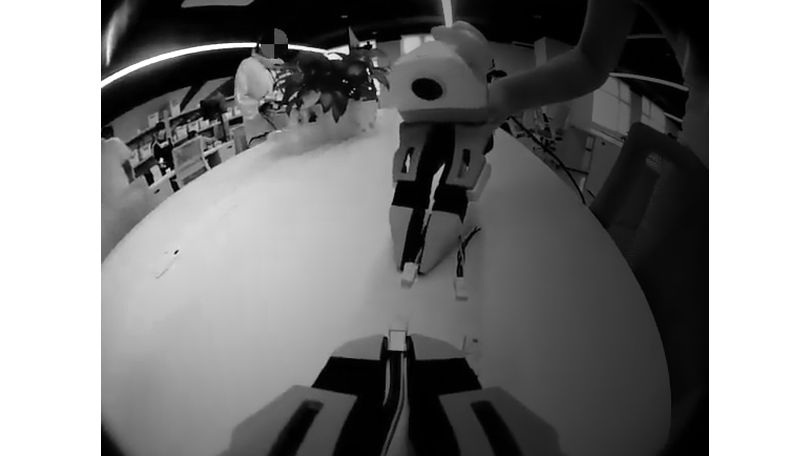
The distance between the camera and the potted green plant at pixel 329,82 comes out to 49.1 cm.
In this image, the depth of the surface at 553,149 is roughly 274.0 cm.
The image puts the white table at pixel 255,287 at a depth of 15.6 cm.
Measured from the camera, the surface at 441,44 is 12.4 cm away.
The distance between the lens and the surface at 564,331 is 11.1 cm.
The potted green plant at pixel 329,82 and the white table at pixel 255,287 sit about 57.0 cm from each other.
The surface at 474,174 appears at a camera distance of 15.9 cm.
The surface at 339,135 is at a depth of 60.5 cm.
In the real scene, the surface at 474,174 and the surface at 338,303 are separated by 13.7 cm, point to point.
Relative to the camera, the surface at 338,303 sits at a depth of 14.7 cm.
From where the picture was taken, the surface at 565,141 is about 252.5 cm away.
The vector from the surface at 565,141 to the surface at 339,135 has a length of 343.4 cm.
